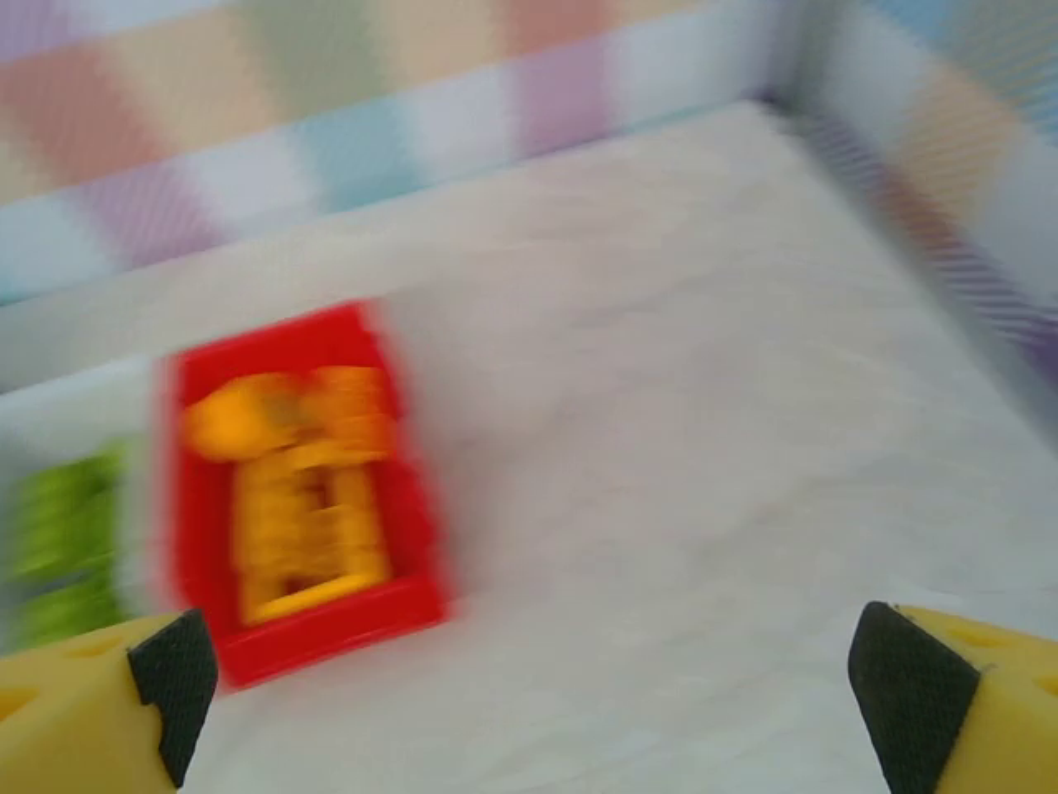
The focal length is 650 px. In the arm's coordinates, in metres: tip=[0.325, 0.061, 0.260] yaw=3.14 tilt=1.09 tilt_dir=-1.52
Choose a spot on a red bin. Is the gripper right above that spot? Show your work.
Red bin: at (314, 621)
Spot straight below the gripper: below the image
Gap right in the image ≈ -0.125 m
Gap up in the image ≈ 0.069 m
Image right, in the arm's axes = (cos(yaw), sin(yaw)) = (cos(3.14), sin(3.14)) = (-1.000, 0.002)
Image up, in the arm's axes = (-sin(yaw), cos(yaw)) = (-0.002, -1.000)
Move = gap right * image right + gap up * image up = -0.125 * (-1.000, 0.002) + 0.069 * (-0.002, -1.000) = (0.125, -0.069) m
New position = tip + move = (0.325, 0.061) + (0.125, -0.069) = (0.450, -0.008) m
Length of the move = sqrt(0.125^2 + (-0.069)^2) = 0.143 m
Lined up (within 0.02 m)? 0.143 >= 0.02, so no
